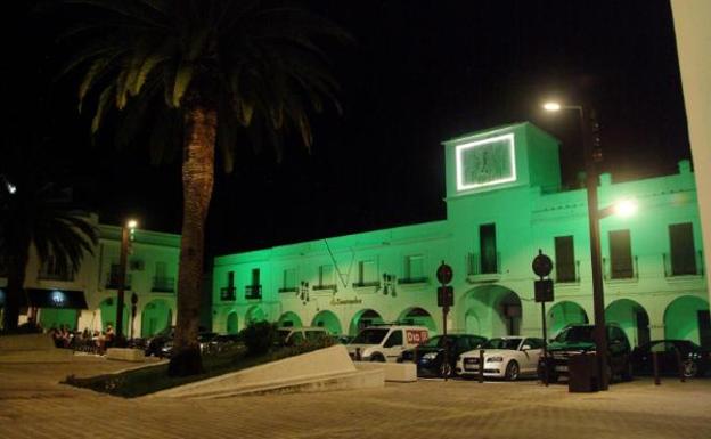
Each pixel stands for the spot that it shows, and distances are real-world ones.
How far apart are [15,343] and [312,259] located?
835 inches

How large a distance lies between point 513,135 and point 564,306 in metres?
9.55

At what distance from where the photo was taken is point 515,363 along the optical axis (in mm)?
23844

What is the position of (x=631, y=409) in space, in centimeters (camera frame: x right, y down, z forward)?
(564, 389, 1358)

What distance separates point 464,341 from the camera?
2673cm

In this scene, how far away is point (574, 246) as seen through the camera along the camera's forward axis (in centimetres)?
3338

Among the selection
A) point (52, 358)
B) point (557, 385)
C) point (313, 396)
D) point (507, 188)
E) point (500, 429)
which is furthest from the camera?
point (507, 188)

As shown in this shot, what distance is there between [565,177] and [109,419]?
35702 mm

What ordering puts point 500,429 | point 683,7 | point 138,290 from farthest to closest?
1. point 138,290
2. point 500,429
3. point 683,7

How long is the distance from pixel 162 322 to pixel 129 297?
549cm

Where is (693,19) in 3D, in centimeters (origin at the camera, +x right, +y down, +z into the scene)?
(146, -86, 288)

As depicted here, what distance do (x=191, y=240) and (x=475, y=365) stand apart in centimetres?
1184

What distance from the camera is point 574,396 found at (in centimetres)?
1658

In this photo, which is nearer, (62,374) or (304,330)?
(62,374)

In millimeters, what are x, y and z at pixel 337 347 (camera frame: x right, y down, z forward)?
(-491, 3544, 18469)

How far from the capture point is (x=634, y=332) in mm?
33125

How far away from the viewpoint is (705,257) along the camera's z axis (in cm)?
273

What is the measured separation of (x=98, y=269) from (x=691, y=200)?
39215 millimetres

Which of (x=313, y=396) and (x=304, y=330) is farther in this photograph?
(x=304, y=330)

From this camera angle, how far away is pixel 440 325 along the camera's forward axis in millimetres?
37844

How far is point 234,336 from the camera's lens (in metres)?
31.6

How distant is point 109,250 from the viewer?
49.9 metres
